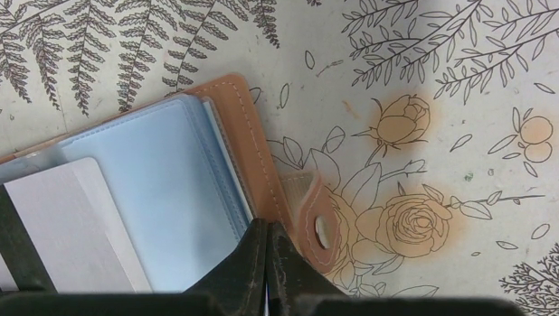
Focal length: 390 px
> does the camera sit more than 34 centimetres from the pale credit card seen at column 54, row 233
No
> For this image, determine the depth of the point at column 556, row 65. [cm]
~13.1 centimetres
> Depth of the point at column 475, row 244 from the viewer? [cm]
~14.7 centimetres
> From this vantage point, how far off is the point at column 526, row 228? [cm]
~14.3 centimetres
> Estimate the distance from the camera to the point at column 428, row 213. [cm]
~14.6 centimetres
> Report the depth value at the point at column 156, row 199. [cm]
~14.7 centimetres
> What distance is the point at column 233, row 75 from the camera at? [cm]
~14.4 centimetres
> how far away is the pale credit card seen at column 54, row 233 from the point at column 526, row 228
[cm]
~18.0 centimetres
